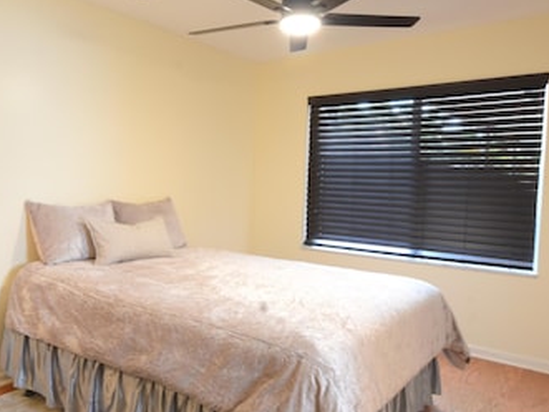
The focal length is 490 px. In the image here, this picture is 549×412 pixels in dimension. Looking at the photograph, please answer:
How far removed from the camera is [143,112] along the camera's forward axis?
365 cm

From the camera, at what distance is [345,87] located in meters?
4.34

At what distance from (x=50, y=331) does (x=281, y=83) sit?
10.3 feet

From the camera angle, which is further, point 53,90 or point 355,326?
point 53,90

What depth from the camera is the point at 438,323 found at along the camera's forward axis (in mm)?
2687

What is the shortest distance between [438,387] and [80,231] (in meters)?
2.28

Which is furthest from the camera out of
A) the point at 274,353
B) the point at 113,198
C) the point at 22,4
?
the point at 113,198

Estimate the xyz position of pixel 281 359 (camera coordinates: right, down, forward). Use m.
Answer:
(0.02, 0.54, 1.74)

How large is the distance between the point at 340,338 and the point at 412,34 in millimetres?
2875

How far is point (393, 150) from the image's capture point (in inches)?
164

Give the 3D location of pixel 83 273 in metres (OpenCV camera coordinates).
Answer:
(-1.04, 0.37, 2.56)

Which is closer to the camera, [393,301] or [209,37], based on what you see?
[393,301]

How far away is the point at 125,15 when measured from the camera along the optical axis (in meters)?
3.45

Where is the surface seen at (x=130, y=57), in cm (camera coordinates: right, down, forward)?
(-106, -108, 351)

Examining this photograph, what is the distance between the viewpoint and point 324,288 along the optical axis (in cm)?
248

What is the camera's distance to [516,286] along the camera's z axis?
3692 mm

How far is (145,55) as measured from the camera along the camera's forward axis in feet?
11.9

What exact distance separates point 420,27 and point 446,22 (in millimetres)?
185

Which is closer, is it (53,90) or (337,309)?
(337,309)

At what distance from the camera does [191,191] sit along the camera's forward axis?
4.13m

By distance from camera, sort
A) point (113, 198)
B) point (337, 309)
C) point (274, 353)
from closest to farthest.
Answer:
point (274, 353), point (337, 309), point (113, 198)

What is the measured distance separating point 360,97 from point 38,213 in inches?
107

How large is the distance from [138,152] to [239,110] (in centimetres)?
134
